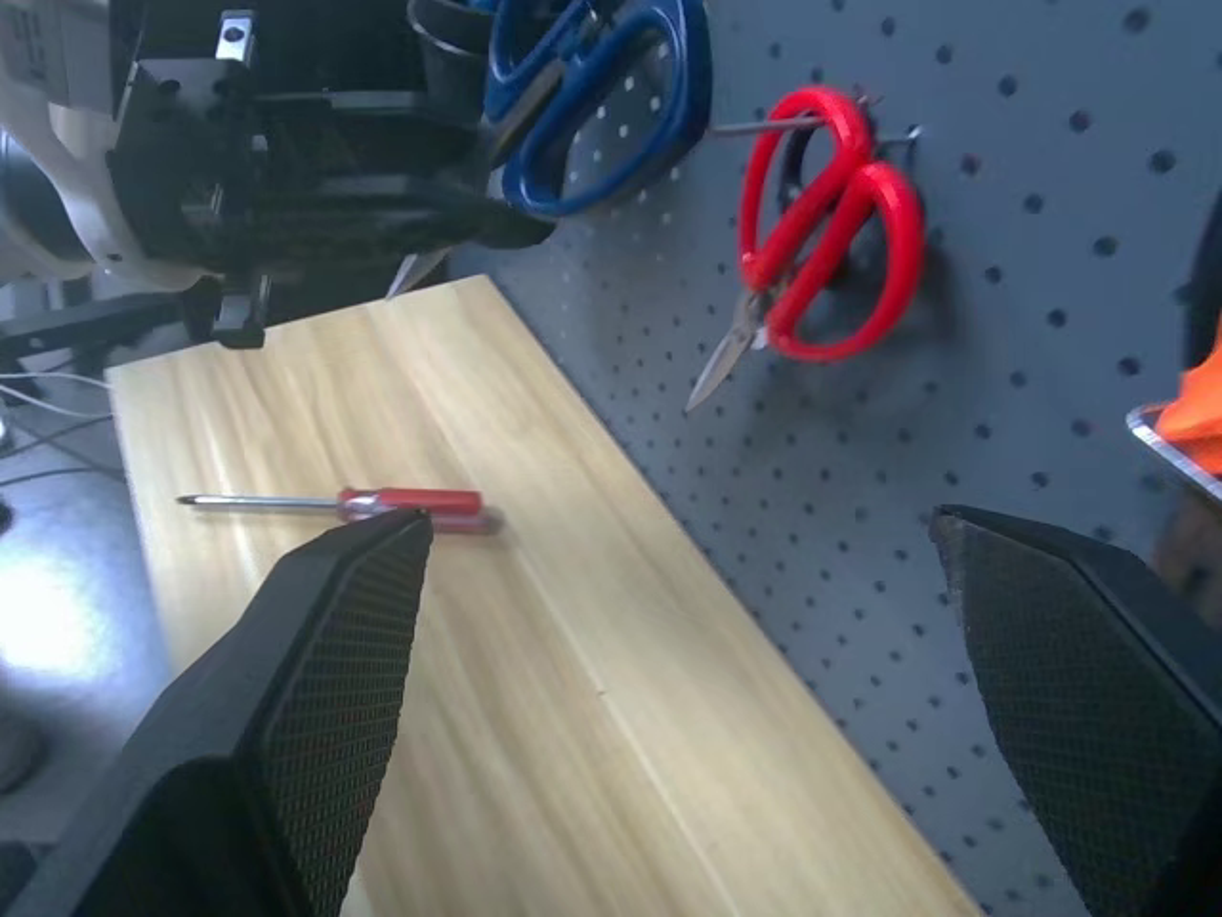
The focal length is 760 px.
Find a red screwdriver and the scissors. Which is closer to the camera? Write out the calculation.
Red screwdriver: pixel (455, 511), depth ≈ 44.9 cm
Scissors: pixel (860, 186), depth ≈ 22.7 cm
Comparison: 22.7 < 44.9
Closer: scissors
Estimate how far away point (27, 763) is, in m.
0.937
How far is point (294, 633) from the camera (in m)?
0.068
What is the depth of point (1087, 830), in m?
0.073
